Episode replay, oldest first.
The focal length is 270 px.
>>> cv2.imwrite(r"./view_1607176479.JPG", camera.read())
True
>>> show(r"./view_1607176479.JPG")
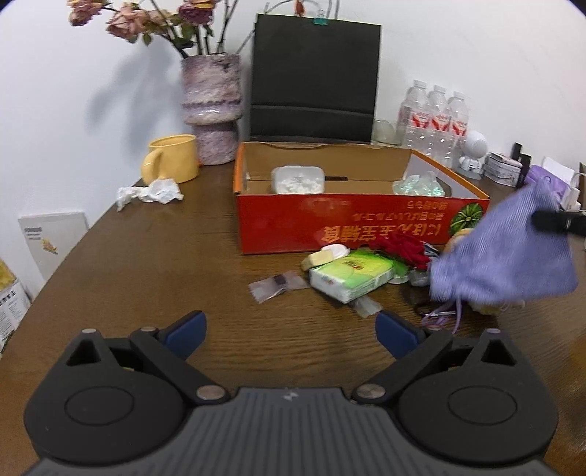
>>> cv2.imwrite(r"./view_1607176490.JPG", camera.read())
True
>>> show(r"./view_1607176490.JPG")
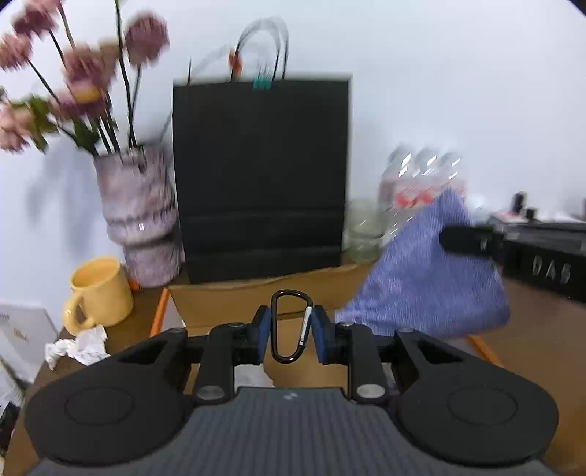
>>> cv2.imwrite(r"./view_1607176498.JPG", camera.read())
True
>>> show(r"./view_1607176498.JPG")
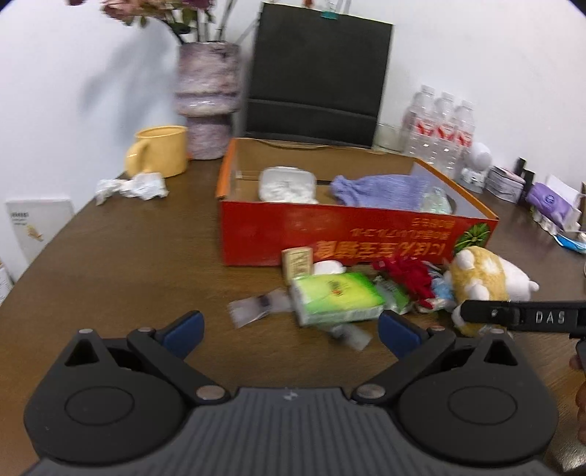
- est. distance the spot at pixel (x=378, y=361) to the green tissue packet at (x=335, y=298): 2 inches
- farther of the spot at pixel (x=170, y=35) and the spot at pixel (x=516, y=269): The spot at pixel (x=170, y=35)
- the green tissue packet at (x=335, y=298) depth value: 8 inches
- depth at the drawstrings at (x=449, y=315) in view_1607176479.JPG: 9 inches
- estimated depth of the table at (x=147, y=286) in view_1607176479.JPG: 10 inches
